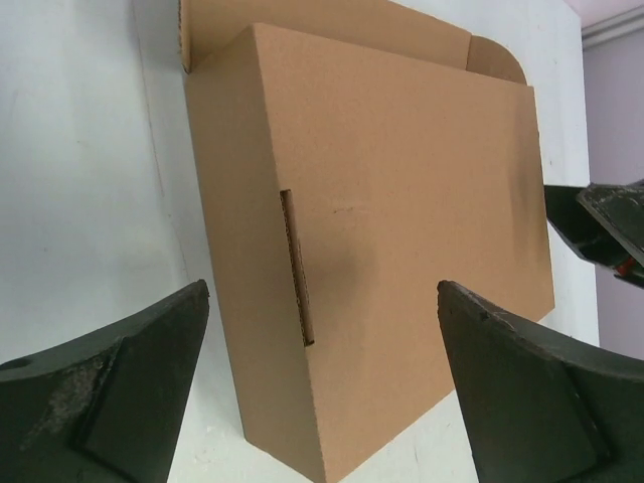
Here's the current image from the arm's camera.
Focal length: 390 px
Give a pixel on the box, and its distance along the optical axis in m. It may not be in the frame, in which case answer null.
392,201, 0.191 m
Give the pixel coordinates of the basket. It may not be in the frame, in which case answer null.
null
